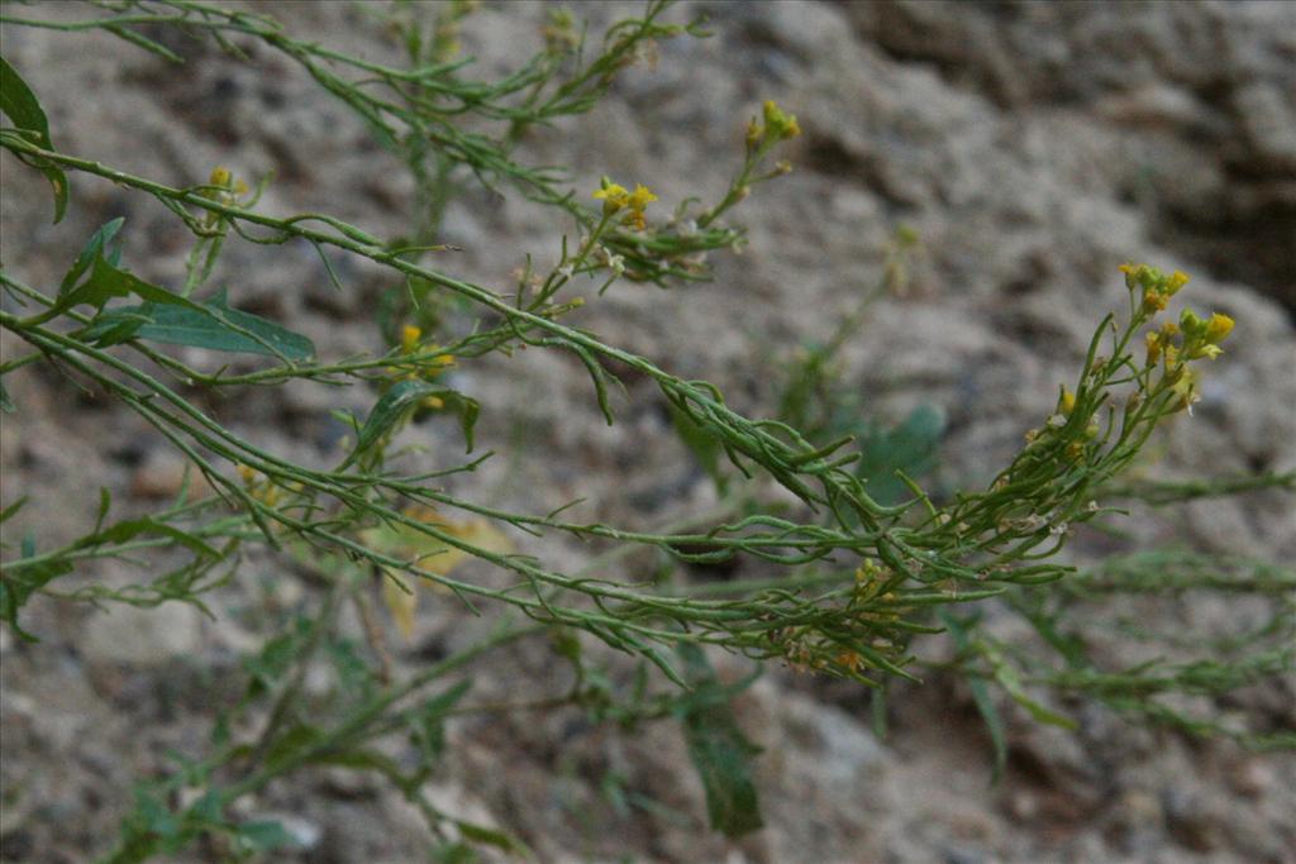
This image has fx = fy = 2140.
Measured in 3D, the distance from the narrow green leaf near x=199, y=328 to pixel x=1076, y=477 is 12.1 centimeters.
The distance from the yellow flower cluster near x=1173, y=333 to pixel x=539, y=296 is 8.0 centimeters.
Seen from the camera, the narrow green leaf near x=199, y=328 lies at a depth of 29.7 centimeters.
